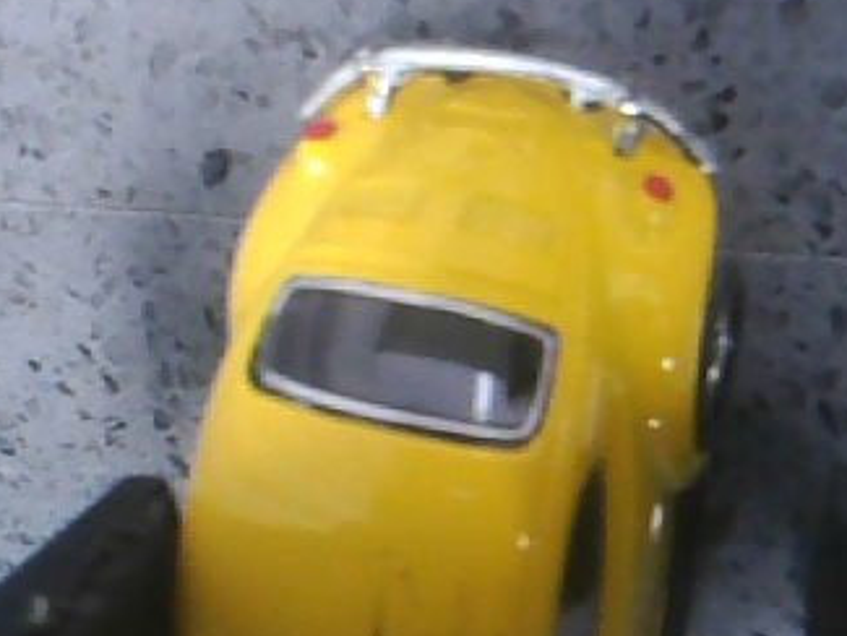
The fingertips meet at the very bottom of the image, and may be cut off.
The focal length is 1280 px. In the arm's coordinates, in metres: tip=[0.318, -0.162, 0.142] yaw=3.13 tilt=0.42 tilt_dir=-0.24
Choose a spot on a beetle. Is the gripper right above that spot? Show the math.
Beetle: at (439, 551)
Spot straight below the gripper: (484, 629)
Offset right in the image: about 0.002 m
Offset up in the image: about 0.016 m
Image right, in the arm's axes = (cos(yaw), sin(yaw)) = (cos(3.13), sin(3.13)) = (-1.000, 0.012)
Image up, in the arm's axes = (-sin(yaw), cos(yaw)) = (-0.012, -1.000)
Move = offset right * image right + offset up * image up = 0.002 * (-1.000, 0.012) + 0.016 * (-0.012, -1.000) = (-0.002, -0.016) m
Target = tip + move = (0.318, -0.162) + (-0.002, -0.016) = (0.316, -0.178) m
Length of the move = sqrt((-0.002)^2 + (-0.016)^2) = 0.016 m
Lined up (within 0.02 m)? 0.016 < 0.02, so yes
